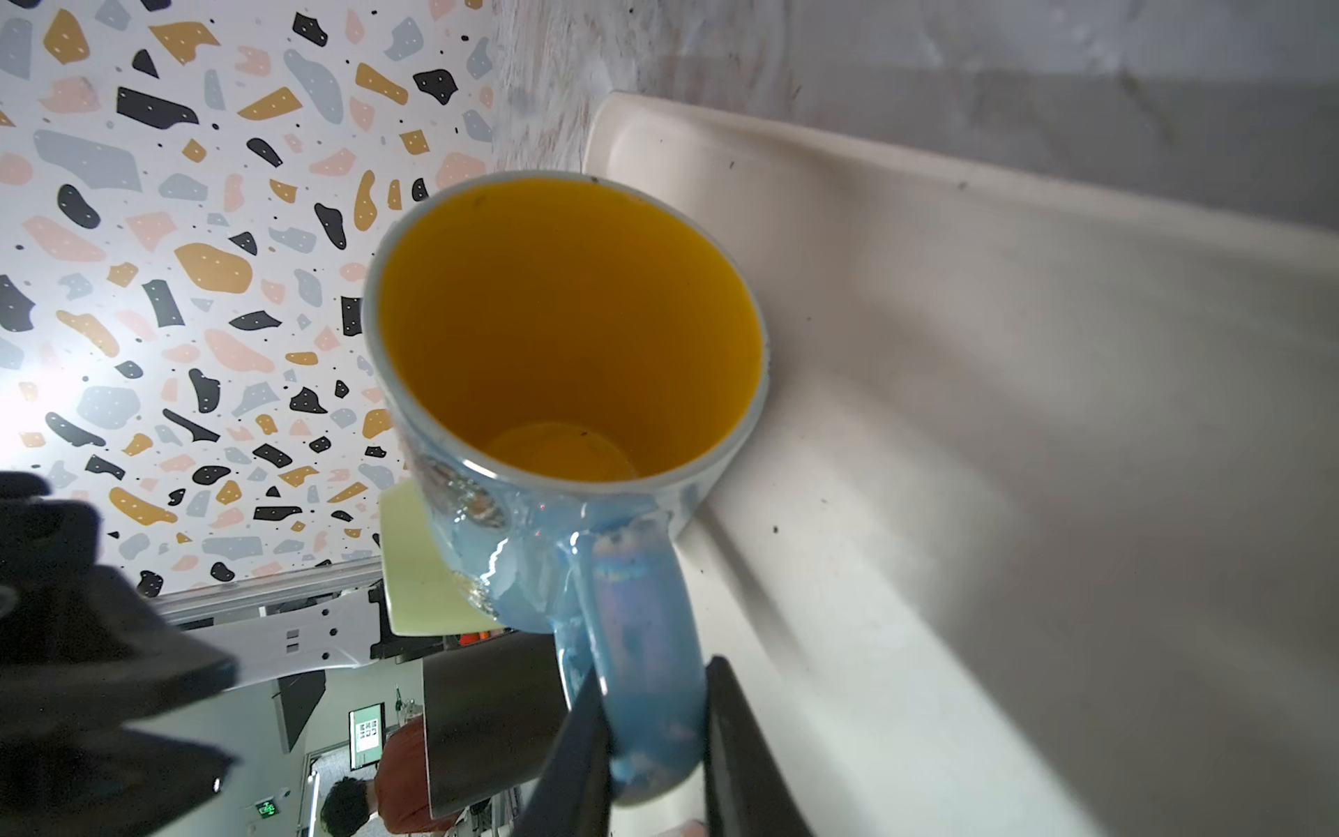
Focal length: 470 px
Q: What would you say the width of the curved blue handle is, in inches?
A: Approximately 0.7 in
